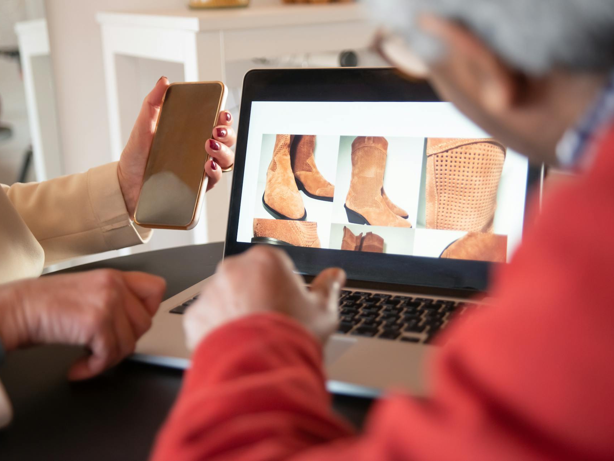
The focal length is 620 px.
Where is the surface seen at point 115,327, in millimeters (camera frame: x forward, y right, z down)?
(521, -161, 82)

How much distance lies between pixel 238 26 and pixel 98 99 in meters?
0.55

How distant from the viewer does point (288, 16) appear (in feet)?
4.78

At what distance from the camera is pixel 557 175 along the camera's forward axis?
0.77 metres

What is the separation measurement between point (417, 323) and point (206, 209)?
97 cm

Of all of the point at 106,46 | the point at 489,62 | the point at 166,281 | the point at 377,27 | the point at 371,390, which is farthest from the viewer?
the point at 106,46

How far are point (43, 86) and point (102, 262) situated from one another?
1.00 meters

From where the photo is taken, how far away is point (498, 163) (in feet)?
2.28

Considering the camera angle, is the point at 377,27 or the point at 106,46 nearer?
the point at 377,27

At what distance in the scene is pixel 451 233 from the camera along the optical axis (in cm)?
70

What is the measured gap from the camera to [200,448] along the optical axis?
12.2 inches

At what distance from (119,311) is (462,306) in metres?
0.33

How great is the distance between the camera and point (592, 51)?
0.83 ft

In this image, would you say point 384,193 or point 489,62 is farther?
point 384,193

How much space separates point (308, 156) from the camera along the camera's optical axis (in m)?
0.75

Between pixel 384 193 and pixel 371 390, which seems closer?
pixel 371 390

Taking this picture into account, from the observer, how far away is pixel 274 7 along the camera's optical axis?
167 centimetres

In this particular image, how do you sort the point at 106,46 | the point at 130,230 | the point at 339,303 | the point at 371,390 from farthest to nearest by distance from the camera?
the point at 106,46 > the point at 130,230 > the point at 339,303 > the point at 371,390

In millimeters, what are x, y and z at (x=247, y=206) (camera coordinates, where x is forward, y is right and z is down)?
(784, -76, -30)

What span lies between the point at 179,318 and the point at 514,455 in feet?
1.44

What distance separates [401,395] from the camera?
0.90 feet

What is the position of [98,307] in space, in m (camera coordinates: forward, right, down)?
(0.51, -0.17, 0.06)

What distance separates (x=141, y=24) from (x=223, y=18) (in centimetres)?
26
